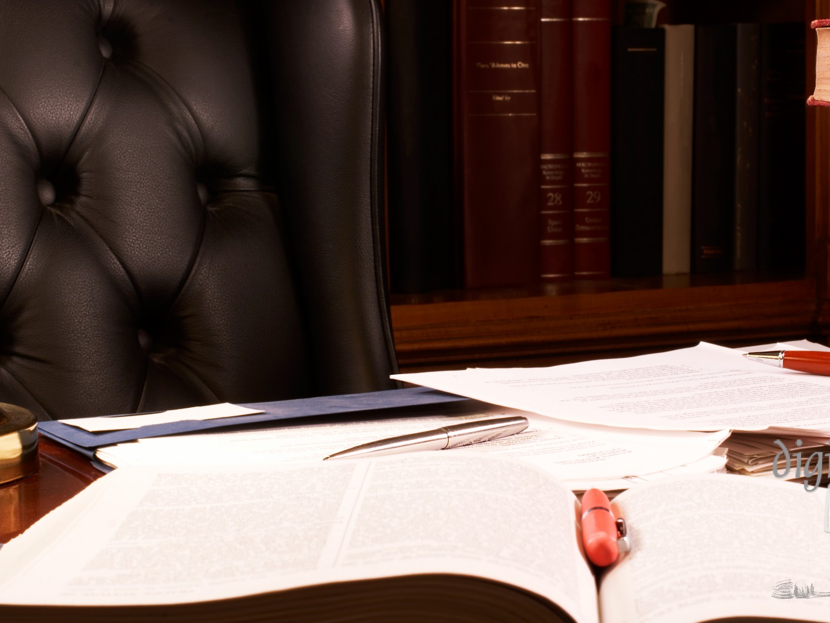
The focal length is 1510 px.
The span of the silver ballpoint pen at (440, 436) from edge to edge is 0.011 metres.
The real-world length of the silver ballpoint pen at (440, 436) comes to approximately 0.109 metres.
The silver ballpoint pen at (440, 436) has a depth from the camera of 0.789 metres.
